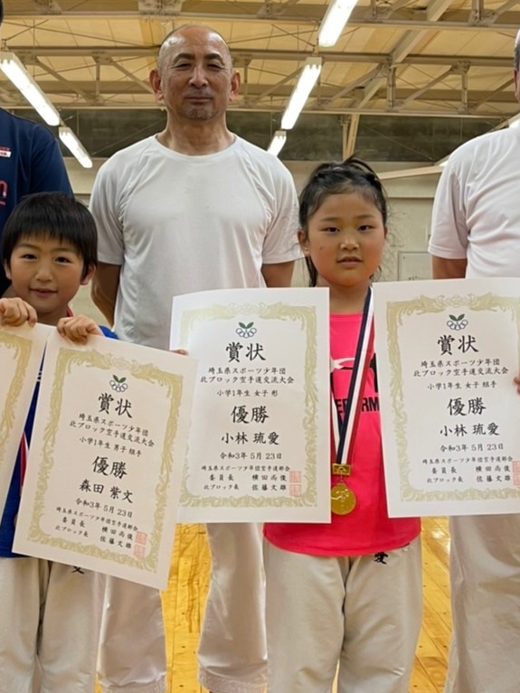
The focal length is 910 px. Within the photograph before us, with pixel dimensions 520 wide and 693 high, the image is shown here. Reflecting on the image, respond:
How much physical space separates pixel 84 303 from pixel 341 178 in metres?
15.6

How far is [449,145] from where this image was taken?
1635cm

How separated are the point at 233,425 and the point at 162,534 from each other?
0.75 feet

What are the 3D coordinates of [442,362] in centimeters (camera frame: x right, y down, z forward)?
(34, 3, 171)

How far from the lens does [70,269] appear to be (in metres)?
1.71

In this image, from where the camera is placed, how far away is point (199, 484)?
5.39 ft

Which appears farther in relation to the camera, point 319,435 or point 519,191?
point 519,191

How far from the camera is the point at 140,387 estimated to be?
162 cm

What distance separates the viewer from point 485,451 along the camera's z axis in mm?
1695

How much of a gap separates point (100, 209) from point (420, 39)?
10.2 metres

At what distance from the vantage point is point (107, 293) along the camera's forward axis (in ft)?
7.41

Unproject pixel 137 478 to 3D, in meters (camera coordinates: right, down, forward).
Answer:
(-0.21, 0.23, 1.61)

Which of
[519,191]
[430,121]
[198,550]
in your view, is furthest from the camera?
[430,121]

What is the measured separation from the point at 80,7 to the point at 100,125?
6.28 m

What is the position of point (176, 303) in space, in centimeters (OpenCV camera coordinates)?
(-16, -8, 173)

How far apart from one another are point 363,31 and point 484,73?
3.27 m

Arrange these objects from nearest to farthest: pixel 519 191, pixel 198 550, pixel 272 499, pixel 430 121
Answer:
pixel 272 499 → pixel 519 191 → pixel 198 550 → pixel 430 121

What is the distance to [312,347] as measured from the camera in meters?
1.66

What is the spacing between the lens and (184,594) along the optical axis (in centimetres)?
325

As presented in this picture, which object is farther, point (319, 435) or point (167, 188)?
point (167, 188)

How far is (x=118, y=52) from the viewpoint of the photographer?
38.1 feet

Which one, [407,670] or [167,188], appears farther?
[167,188]

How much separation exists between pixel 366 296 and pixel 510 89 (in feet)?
46.1
